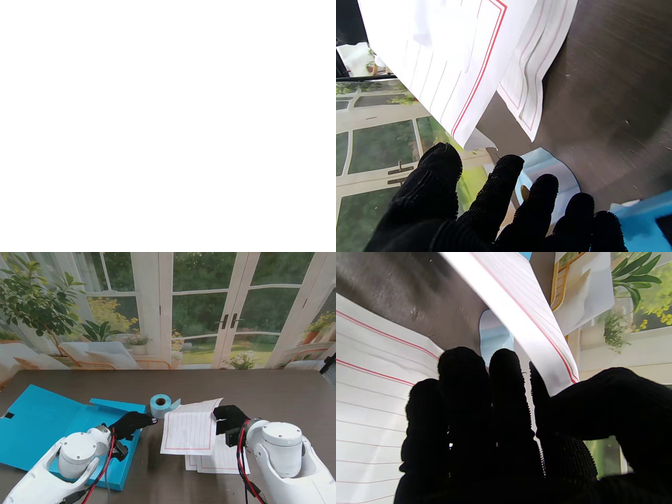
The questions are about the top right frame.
* **distance from the spot at (x=537, y=137) to the roll at (x=564, y=184) (centimetres):** 10
* **measured depth of the roll at (x=564, y=184) (centimetres):** 25
* **lens-to-spot at (x=371, y=233) distance (centimetres):** 42
